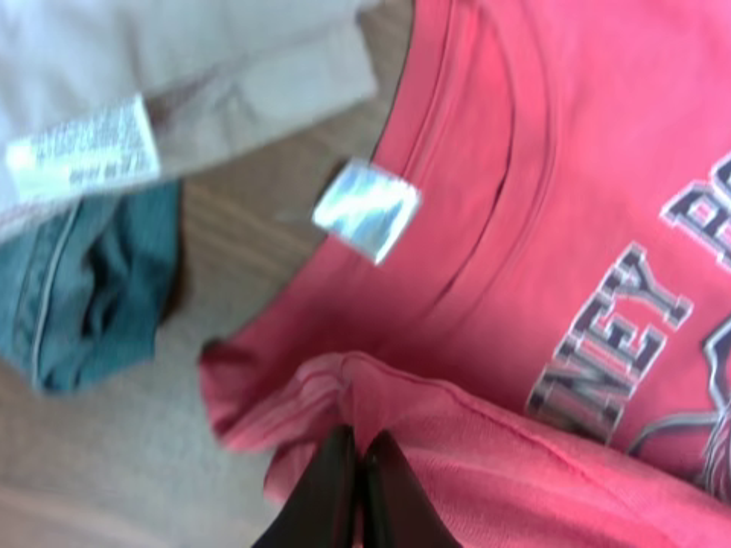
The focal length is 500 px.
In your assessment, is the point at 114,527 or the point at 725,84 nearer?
the point at 725,84

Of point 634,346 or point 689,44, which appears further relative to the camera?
point 634,346

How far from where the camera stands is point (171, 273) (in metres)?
0.20

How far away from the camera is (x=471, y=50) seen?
0.20m

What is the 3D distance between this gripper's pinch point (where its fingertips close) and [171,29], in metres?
0.10

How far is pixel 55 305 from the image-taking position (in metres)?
0.17

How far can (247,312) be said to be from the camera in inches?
8.50

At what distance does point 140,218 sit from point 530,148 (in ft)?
0.53

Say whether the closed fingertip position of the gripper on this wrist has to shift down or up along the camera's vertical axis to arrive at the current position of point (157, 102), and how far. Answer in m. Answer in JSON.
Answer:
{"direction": "up", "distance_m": 0.084}

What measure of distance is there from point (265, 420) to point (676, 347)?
0.638 ft

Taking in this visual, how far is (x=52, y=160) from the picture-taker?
0.13 meters

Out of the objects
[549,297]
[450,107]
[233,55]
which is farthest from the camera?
[549,297]

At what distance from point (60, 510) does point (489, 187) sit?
0.815 feet

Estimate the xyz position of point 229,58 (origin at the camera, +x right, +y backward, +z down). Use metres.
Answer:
(-0.034, -0.123, -0.054)

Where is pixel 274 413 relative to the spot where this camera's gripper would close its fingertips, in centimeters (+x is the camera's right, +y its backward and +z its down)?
(-3.9, -12.5, 2.8)

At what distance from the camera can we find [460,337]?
0.735ft

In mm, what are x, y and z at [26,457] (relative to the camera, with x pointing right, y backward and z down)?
(-156, -224, 84)

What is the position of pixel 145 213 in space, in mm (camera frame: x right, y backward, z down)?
(-88, -197, -24)

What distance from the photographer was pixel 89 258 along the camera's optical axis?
0.18 metres

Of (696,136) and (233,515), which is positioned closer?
(696,136)

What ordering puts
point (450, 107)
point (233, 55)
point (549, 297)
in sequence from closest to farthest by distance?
point (233, 55), point (450, 107), point (549, 297)

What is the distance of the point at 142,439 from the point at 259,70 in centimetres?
17.0

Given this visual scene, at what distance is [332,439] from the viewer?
8.5 centimetres

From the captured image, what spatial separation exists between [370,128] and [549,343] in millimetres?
125

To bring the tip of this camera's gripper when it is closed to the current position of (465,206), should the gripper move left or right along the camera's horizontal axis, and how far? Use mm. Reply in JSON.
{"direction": "right", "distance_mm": 44}

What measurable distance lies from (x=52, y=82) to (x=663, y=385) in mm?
266

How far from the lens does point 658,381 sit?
235 mm
